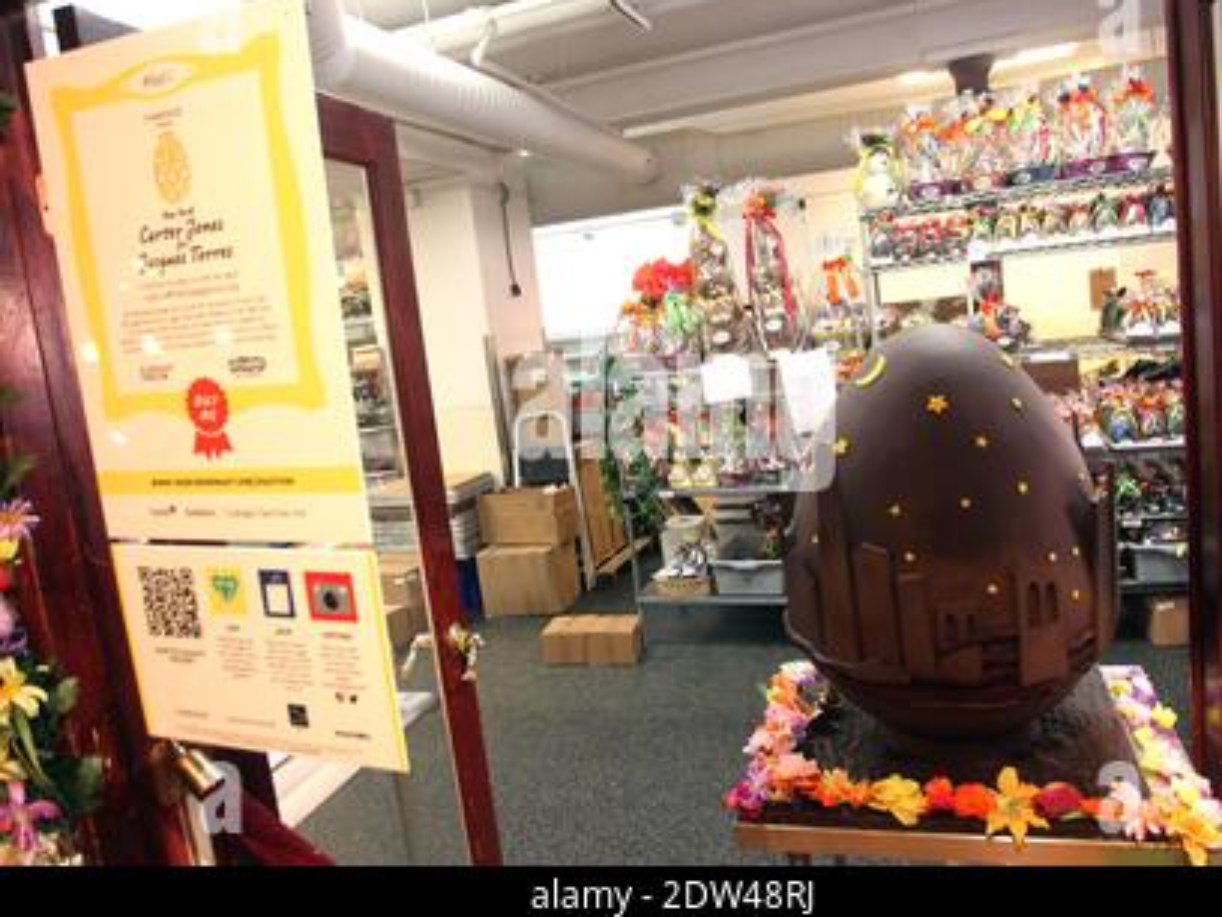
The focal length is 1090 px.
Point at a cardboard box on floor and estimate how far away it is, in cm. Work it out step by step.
Position in the image: (591, 639)
Edges: (540, 642), (639, 636)
Apparent size = √((639 - 540)² + (642 - 636)²) = 99 px
True size ≈ 42.0 cm
Distance from the camera = focal length · true size / apparent size = 1090 · 42.0 / 99 = 462.4 cm
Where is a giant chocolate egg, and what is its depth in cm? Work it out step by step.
Position in the image: (950, 543)
Edges: (938, 328), (962, 735)
Apparent size = √((962 - 938)² + (735 - 328)²) = 408 px
True size ≈ 68.0 cm
Distance from the camera = focal length · true size / apparent size = 1090 · 68.0 / 408 = 181.7 cm
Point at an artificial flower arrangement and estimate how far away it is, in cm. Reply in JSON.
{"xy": [1007, 795], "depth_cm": 179.9}
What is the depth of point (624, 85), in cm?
511.8
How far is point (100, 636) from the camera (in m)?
2.080
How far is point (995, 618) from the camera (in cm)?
178.7
